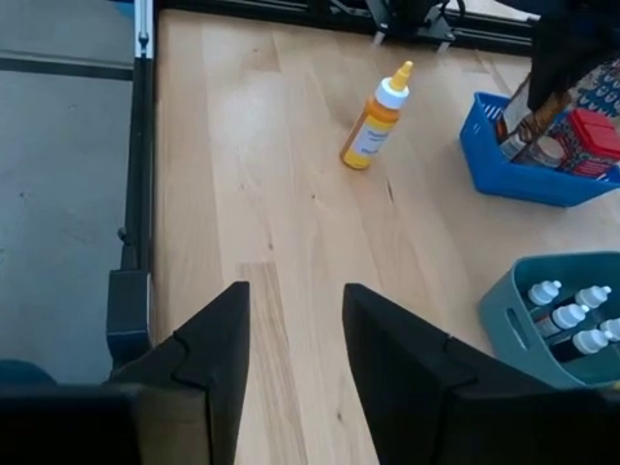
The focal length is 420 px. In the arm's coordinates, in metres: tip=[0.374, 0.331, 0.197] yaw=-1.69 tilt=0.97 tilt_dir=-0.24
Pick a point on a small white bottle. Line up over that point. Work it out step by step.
Small white bottle: at (566, 317)
Spot straight below the gripper: (223, 432)
Offset right in the image ≈ 0.281 m
Offset up in the image ≈ 0.092 m
Image right, in the arm's axes = (cos(yaw), sin(yaw)) = (cos(-1.69), sin(-1.69)) = (-0.119, -0.993)
Image up, in the arm's axes = (-sin(yaw), cos(yaw)) = (0.993, -0.119)
Move = offset right × image right + offset up × image up = 0.281 × (-0.119, -0.993) + 0.092 × (0.993, -0.119) = (0.058, -0.290) m
Goal = tip + move = (0.374, 0.331) + (0.058, -0.290) = (0.432, 0.041) m
Length of the move = √(0.058² + (-0.290)²) = 0.296 m
Already lined up (within 0.02 m)? 0.296 ≥ 0.02, so no
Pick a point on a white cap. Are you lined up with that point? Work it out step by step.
White cap: at (543, 292)
Spot straight below the gripper: (223, 432)
Offset right in the image ≈ 0.264 m
Offset up in the image ≈ 0.111 m
Image right, in the arm's axes = (cos(yaw), sin(yaw)) = (cos(-1.69), sin(-1.69)) = (-0.119, -0.993)
Image up, in the arm's axes = (-sin(yaw), cos(yaw)) = (0.993, -0.119)
Move = offset right × image right + offset up × image up = 0.264 × (-0.119, -0.993) + 0.111 × (0.993, -0.119) = (0.079, -0.275) m
Goal = tip + move = (0.374, 0.331) + (0.079, -0.275) = (0.453, 0.056) m
Length of the move = √(0.079² + (-0.275)²) = 0.286 m
Lined up (within 0.02 m)? 0.286 ≥ 0.02, so no
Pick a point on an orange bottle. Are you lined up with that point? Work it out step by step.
Orange bottle: at (376, 122)
Spot straight below the gripper: (223, 432)
Offset right in the image ≈ 0.122 m
Offset up in the image ≈ 0.259 m
Image right, in the arm's axes = (cos(yaw), sin(yaw)) = (cos(-1.69), sin(-1.69)) = (-0.119, -0.993)
Image up, in the arm's axes = (-sin(yaw), cos(yaw)) = (0.993, -0.119)
Move = offset right × image right + offset up × image up = 0.122 × (-0.119, -0.993) + 0.259 × (0.993, -0.119) = (0.243, -0.152) m
Goal = tip + move = (0.374, 0.331) + (0.243, -0.152) = (0.617, 0.179) m
Length of the move = √(0.243² + (-0.152)²) = 0.287 m
Lined up (within 0.02 m)? 0.287 ≥ 0.02, so no
